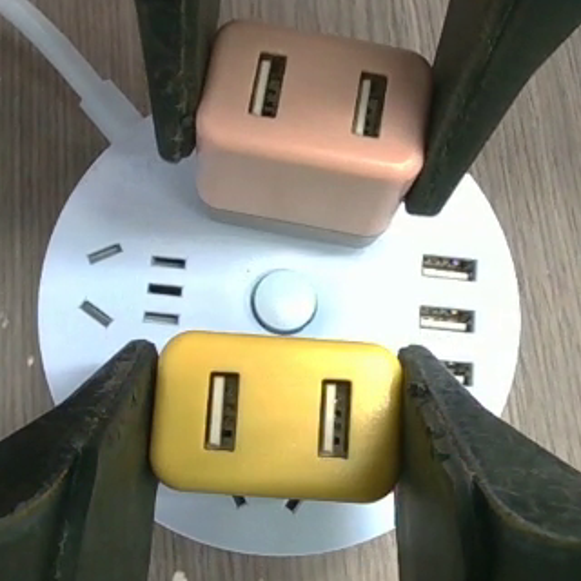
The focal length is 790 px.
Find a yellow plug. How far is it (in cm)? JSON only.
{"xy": [275, 427], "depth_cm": 12.3}
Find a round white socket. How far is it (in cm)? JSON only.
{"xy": [157, 273], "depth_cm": 17.4}
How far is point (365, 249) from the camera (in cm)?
17.9
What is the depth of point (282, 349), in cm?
12.7
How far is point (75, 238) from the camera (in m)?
0.17
